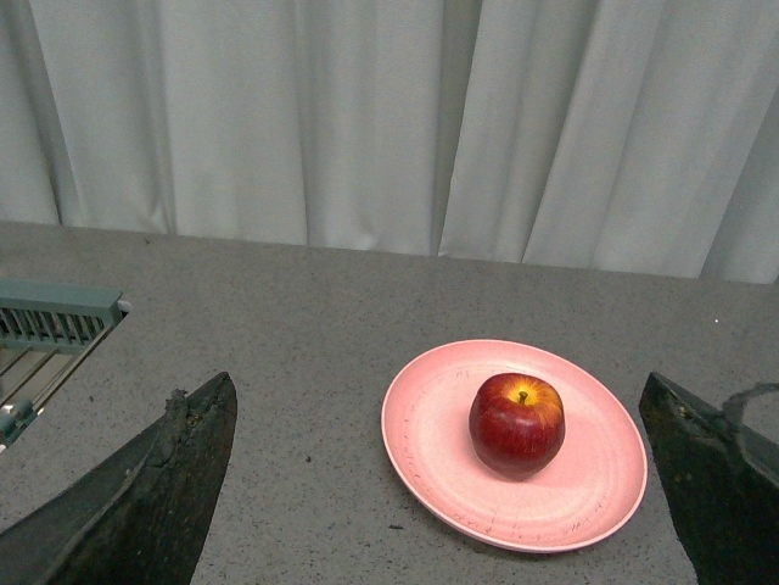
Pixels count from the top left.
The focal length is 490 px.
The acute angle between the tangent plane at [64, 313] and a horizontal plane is 88°.
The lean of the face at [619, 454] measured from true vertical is 54°.
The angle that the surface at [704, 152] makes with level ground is 88°.
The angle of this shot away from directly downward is 58°.
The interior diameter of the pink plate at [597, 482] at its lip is 0.217 m.
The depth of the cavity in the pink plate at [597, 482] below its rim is 0.023 m.
